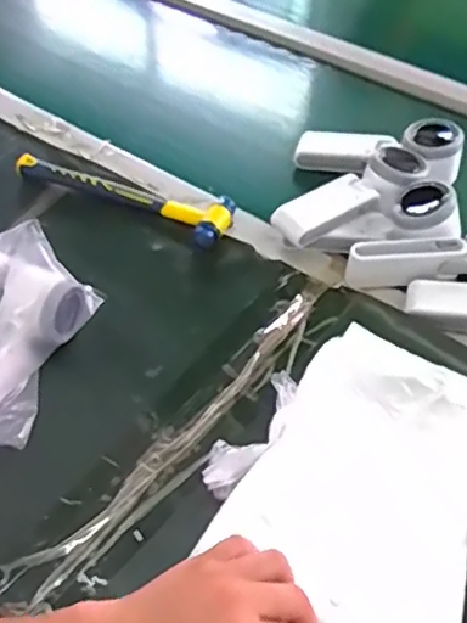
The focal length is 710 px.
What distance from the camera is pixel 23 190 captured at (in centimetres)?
77.5

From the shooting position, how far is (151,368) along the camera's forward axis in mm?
624

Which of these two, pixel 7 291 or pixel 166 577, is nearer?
pixel 166 577

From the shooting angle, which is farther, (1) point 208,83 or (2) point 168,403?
(1) point 208,83

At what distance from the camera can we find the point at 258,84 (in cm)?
212.3

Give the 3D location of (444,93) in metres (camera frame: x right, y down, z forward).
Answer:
(0.261, -0.268, 0.956)

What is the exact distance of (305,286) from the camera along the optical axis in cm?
69.2

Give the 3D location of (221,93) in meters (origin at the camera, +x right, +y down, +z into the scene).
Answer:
(-0.039, -0.619, 2.138)

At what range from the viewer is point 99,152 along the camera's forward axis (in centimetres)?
82.0

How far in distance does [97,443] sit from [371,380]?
0.227 meters

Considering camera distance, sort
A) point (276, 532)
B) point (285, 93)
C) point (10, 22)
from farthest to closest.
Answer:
1. point (285, 93)
2. point (10, 22)
3. point (276, 532)

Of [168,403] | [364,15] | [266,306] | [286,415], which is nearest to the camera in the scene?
[286,415]

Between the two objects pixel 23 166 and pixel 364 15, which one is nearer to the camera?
pixel 23 166

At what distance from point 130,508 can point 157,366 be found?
0.141 meters

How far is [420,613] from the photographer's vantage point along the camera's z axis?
0.444 meters

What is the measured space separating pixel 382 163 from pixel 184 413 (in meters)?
0.325

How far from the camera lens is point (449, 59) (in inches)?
81.51

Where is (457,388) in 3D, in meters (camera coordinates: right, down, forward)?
(0.166, 0.059, 0.540)

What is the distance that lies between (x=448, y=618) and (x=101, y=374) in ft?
1.113

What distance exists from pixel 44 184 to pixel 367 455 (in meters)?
0.464

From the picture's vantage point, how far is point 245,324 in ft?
2.152

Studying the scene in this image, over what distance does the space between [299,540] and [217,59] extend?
185.3 centimetres

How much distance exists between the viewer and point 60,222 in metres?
0.746
